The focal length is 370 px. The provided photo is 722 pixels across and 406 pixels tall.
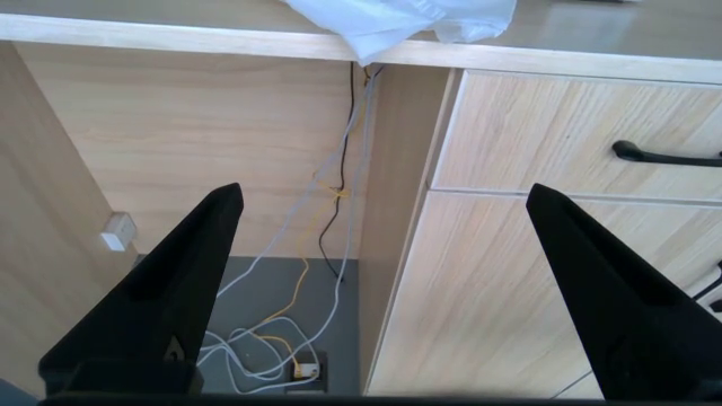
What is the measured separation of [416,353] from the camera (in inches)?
26.99

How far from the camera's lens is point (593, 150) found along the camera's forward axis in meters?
0.338

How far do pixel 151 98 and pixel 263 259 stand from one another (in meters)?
0.610

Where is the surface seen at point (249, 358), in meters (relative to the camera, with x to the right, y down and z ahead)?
(-0.330, 0.418, 1.075)

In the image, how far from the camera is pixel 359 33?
0.219 m

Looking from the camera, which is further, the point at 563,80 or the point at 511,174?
the point at 511,174

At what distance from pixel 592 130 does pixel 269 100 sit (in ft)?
2.299

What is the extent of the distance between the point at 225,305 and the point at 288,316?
0.201 metres

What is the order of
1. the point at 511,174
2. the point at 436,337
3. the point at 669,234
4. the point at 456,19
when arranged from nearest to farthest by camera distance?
the point at 456,19 < the point at 511,174 < the point at 669,234 < the point at 436,337

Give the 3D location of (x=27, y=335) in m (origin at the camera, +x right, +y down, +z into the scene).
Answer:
(-0.750, 0.276, 0.841)

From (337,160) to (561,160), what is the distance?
0.691m

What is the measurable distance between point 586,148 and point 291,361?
3.173 feet

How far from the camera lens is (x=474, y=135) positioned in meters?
0.322

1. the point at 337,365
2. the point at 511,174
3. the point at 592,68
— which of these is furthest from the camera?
the point at 337,365

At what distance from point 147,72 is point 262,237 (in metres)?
0.570

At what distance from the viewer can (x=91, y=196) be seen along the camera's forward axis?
3.297 ft

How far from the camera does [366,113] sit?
2.860 ft

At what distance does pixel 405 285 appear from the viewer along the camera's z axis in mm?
501

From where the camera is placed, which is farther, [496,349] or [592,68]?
[496,349]

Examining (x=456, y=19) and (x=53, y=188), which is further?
(x=53, y=188)

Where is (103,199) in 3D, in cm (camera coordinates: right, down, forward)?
(-73.0, -3.0, 104.8)

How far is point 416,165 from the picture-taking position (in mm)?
389

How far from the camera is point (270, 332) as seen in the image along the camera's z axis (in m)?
1.124
